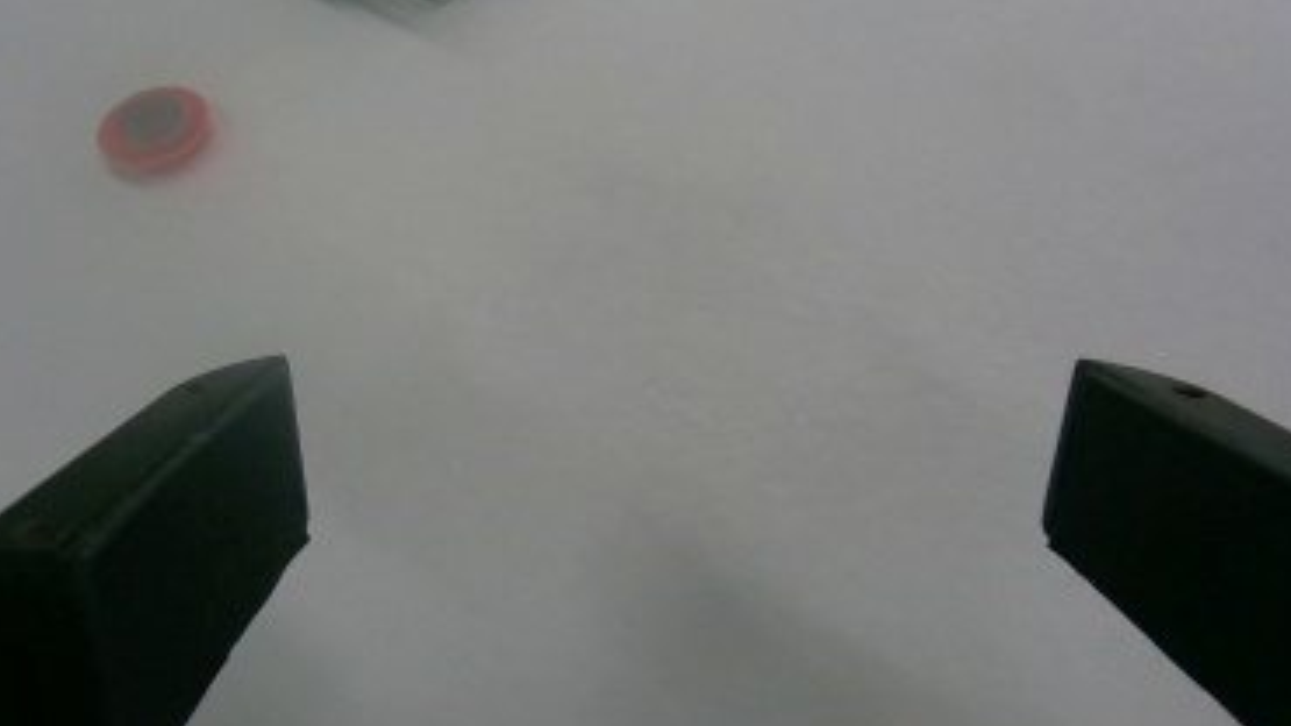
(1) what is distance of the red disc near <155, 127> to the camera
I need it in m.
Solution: 0.205 m
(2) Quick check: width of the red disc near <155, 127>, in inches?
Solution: 1.2 in
